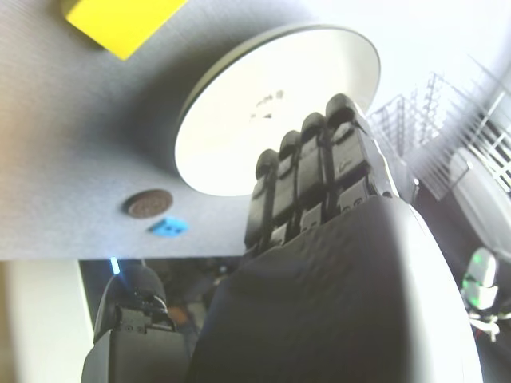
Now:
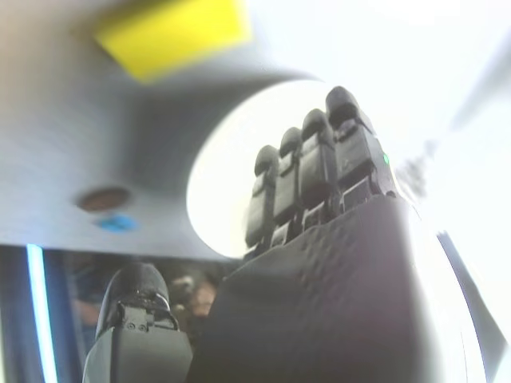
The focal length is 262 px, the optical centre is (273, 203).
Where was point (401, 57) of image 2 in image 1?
out of view
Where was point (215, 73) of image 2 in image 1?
[209, 40]
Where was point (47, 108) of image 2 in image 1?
[64, 119]
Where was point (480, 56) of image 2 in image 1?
out of view
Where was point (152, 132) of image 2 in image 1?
[169, 124]
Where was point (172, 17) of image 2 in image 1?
out of view
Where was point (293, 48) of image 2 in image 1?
out of view
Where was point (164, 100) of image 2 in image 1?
[168, 85]
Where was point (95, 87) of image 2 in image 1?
[97, 86]
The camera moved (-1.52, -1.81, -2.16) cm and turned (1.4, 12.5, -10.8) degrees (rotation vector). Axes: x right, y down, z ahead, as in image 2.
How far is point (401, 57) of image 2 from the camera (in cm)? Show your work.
Match in image 1: out of view, so can't triangulate
Estimated depth ~ 23.0 cm
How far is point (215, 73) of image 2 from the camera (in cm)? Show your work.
Match in image 1: (209, 40)
Lens distortion: small
With the camera's turn undone = (209, 40) rotated by (-1.4, -12.5, 10.8) degrees = (180, 23)
Parallax in y = 23 - 73 = -50 px
Pixels from centre = 23 - 203 = -180 px
Depth = (focal length * move down - pixels from centre * move ahead) / parallax = (262 * (-1.81) - (-180) * (-2.16)) / (-50) = (-474.22 - 388.8) / (-50) = -863.02 / (-50) = 17.3 cm
